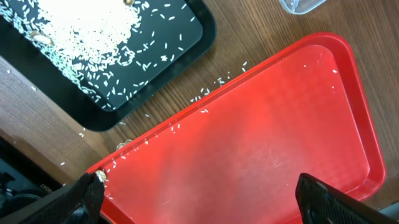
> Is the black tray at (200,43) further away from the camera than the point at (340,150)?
no
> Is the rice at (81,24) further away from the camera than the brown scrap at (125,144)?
no
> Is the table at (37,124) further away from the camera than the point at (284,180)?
no
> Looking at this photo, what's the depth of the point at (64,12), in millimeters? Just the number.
219
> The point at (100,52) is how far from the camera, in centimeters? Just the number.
23.7
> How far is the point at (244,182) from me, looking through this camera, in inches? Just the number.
12.7
